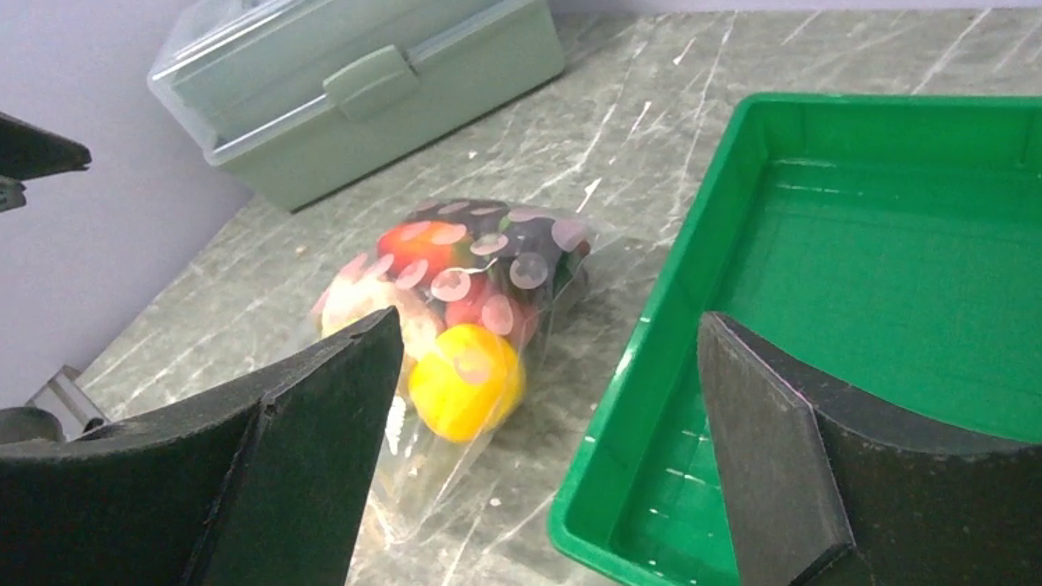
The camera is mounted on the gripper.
Which direction, right or left, would you tug the green tray at pixel (x=907, y=232) to get it nearer the middle of the image?
left
Which vertical edge of the picture, right or left, is nearest to the green tray at pixel (x=907, y=232)?
right
